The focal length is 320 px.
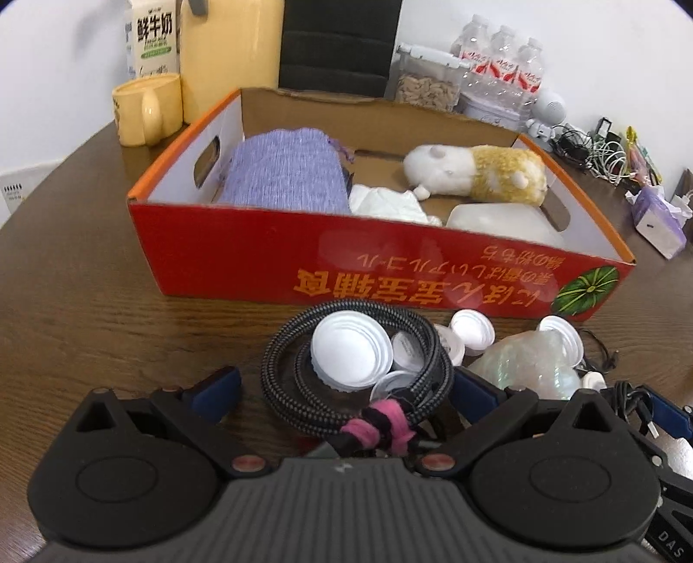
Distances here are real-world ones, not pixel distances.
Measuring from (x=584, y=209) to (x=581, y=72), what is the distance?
22.91 inches

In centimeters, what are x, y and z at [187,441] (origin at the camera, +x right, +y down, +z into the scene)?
(-3.9, 3.8, 6.7)

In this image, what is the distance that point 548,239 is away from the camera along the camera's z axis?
0.679 feet

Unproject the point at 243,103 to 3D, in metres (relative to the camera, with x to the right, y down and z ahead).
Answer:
(-0.107, -0.196, 0.290)

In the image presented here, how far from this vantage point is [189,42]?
27.7 cm

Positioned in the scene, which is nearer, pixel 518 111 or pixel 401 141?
pixel 401 141

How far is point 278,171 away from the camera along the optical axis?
214 millimetres

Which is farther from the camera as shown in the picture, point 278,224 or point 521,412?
point 278,224

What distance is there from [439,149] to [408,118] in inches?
2.89

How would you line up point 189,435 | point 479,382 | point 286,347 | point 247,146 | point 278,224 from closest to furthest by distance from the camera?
point 189,435 < point 479,382 < point 278,224 < point 286,347 < point 247,146

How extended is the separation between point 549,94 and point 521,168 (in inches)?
19.21

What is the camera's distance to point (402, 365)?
0.463ft

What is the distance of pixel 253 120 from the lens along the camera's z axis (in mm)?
306

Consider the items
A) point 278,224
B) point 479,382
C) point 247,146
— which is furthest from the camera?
point 247,146

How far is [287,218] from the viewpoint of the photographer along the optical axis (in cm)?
13.8

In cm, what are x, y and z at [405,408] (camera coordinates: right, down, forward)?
(2.3, 4.4, 11.4)

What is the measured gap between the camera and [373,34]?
1.267 ft

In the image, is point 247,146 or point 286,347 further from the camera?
point 247,146

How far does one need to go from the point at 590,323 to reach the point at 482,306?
0.420 ft

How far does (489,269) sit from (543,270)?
3.9 cm

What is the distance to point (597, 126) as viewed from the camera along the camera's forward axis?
1.774ft

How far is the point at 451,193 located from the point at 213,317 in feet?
0.776

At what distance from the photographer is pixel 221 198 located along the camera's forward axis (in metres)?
0.214
